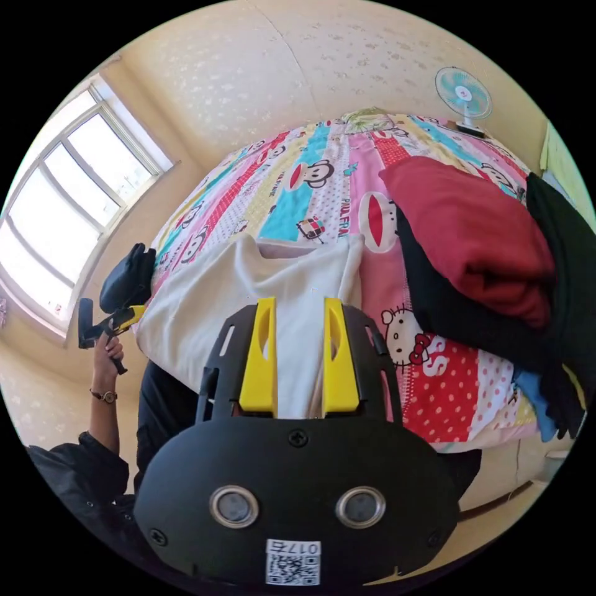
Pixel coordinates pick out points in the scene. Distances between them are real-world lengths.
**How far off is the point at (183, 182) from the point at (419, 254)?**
292.8 centimeters

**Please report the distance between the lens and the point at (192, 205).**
116.4 centimeters

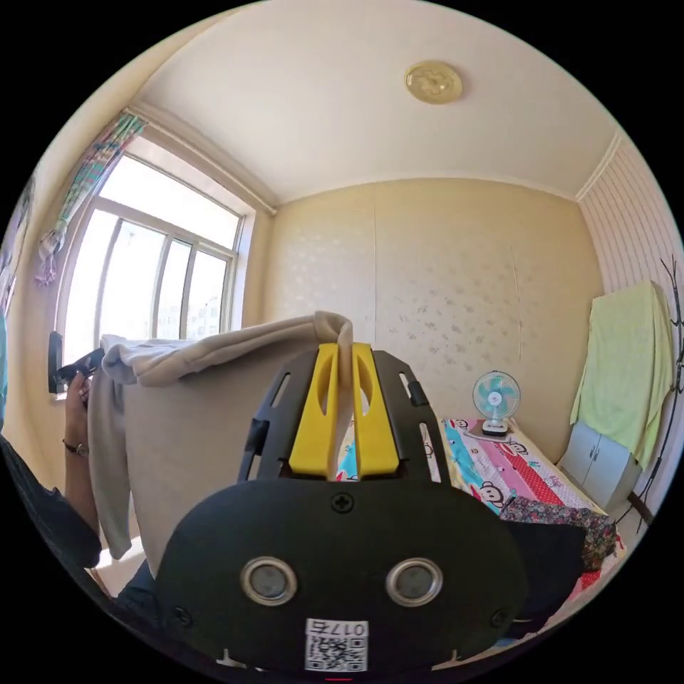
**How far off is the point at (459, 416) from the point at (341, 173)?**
401.6 centimeters

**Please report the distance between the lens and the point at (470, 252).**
212.9 centimeters

